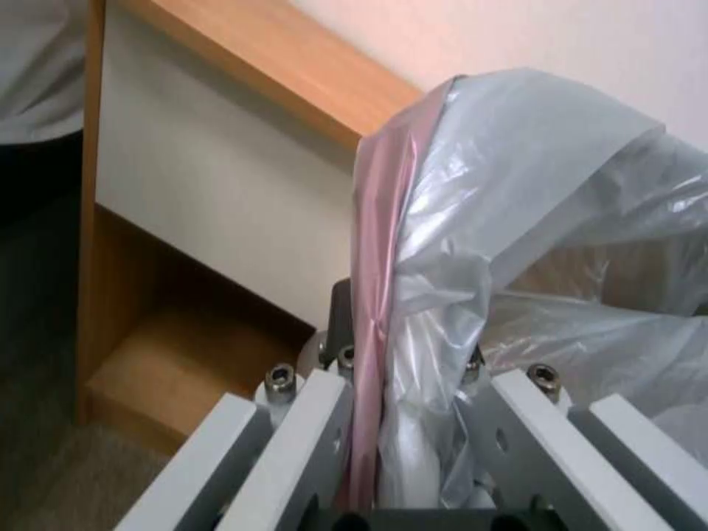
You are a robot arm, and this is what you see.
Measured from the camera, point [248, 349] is 61 centimetres away.
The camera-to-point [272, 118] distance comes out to 29 centimetres.
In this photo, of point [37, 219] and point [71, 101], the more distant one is point [37, 219].
